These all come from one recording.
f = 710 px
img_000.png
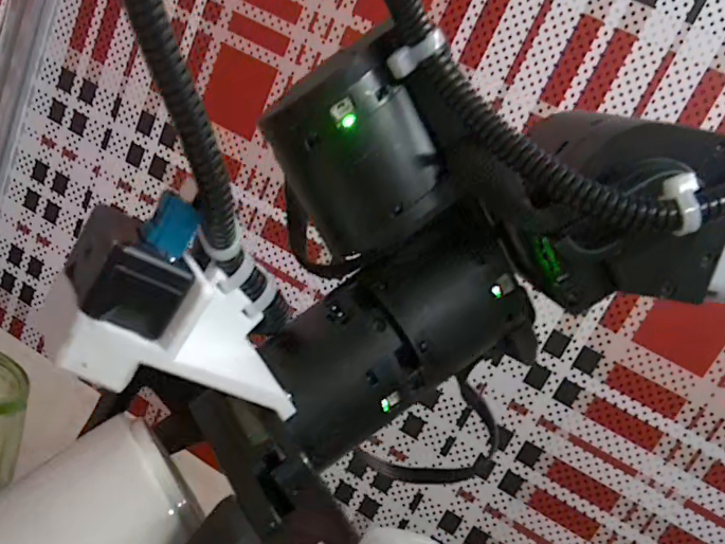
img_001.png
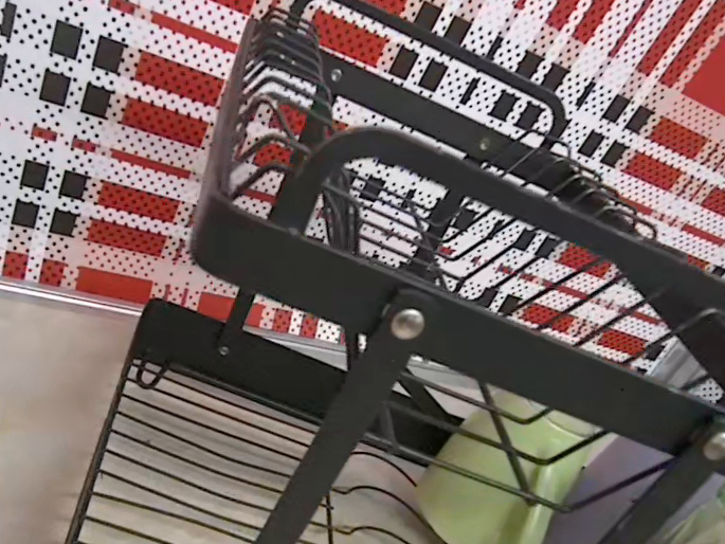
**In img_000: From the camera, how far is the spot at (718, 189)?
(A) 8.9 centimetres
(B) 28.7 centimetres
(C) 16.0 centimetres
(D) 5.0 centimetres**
(B) 28.7 centimetres

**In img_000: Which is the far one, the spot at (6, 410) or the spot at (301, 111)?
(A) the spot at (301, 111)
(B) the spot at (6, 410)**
(B) the spot at (6, 410)

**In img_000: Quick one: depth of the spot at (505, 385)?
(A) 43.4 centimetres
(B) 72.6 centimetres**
(B) 72.6 centimetres

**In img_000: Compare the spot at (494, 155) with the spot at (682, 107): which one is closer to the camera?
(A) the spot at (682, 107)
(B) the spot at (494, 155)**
(B) the spot at (494, 155)

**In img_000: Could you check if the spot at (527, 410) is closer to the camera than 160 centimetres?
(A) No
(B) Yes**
(B) Yes

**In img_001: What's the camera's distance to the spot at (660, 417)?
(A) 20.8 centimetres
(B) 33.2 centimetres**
(A) 20.8 centimetres

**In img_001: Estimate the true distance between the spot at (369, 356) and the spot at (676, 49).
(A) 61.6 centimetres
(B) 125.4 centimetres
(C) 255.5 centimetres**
(A) 61.6 centimetres

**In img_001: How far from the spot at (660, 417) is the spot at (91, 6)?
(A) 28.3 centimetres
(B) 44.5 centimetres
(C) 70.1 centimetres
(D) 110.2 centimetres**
(B) 44.5 centimetres

